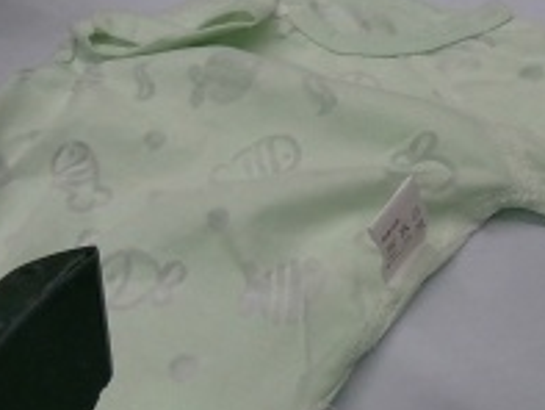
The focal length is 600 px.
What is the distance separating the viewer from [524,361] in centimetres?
14.7

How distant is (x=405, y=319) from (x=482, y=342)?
22 mm

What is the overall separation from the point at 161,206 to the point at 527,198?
0.386ft

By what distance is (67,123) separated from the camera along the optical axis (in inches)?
9.59

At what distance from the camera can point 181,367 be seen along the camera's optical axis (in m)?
0.170

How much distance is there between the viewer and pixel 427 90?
0.728ft

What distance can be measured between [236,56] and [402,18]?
0.248ft

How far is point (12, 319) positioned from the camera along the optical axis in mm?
72

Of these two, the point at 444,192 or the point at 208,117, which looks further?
the point at 208,117

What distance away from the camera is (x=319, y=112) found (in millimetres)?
210

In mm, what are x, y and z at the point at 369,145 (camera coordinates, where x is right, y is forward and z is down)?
(32, 198, -20)

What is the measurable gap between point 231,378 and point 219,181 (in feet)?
0.243

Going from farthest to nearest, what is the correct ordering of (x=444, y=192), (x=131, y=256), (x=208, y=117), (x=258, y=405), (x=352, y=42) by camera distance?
(x=352, y=42) > (x=208, y=117) > (x=131, y=256) > (x=444, y=192) > (x=258, y=405)

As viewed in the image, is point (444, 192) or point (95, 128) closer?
point (444, 192)

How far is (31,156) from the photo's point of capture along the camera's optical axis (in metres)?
0.244

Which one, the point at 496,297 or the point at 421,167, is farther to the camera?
the point at 421,167

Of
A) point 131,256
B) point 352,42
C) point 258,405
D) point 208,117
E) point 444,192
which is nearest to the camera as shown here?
point 258,405

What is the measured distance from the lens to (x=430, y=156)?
0.185 m

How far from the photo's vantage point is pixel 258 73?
0.227 m

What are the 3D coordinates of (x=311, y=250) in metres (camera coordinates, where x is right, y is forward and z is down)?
(0.012, 0.182, 0.014)

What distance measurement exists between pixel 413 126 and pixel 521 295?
6.4 cm

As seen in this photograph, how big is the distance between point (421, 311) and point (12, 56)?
253 mm

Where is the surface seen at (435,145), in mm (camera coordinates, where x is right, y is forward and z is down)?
(51, 186, -19)
